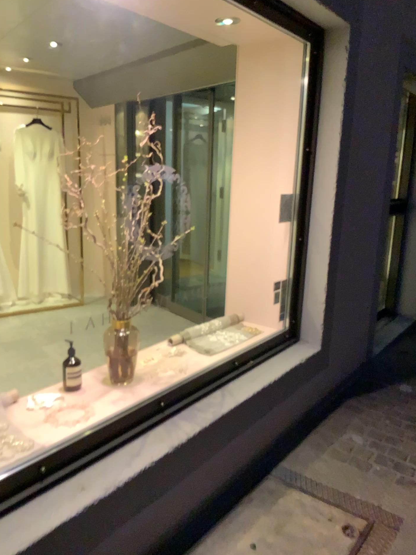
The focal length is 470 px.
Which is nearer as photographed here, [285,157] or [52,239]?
[285,157]

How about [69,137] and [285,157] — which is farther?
[69,137]

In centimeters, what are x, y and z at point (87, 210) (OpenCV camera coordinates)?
(-56, -31, 220)

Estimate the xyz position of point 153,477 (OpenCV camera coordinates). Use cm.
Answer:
(-19, 69, 164)

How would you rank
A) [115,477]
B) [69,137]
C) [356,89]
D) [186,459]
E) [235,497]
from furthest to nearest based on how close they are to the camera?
[69,137] > [356,89] > [235,497] > [186,459] > [115,477]

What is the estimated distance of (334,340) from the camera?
9.45 ft

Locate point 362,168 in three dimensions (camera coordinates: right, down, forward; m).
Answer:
(0.92, -0.64, 2.79)

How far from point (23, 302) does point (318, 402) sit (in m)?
2.97

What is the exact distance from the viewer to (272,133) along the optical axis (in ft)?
8.69

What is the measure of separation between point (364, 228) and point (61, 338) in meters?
2.50

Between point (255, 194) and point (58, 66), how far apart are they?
8.53 feet

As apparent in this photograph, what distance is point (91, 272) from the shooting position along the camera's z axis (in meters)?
4.91

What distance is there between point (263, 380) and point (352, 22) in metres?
1.89

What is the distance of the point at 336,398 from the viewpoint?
2.95 metres

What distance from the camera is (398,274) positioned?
4673 mm

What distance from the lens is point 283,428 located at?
8.07 ft

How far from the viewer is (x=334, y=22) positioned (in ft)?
7.46

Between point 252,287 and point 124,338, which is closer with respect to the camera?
point 124,338

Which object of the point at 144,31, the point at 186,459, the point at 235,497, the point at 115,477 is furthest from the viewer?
the point at 144,31

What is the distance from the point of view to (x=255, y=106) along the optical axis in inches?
105

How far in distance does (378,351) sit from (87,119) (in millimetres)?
3400

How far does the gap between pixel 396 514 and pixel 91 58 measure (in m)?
3.76

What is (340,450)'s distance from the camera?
2.37 m
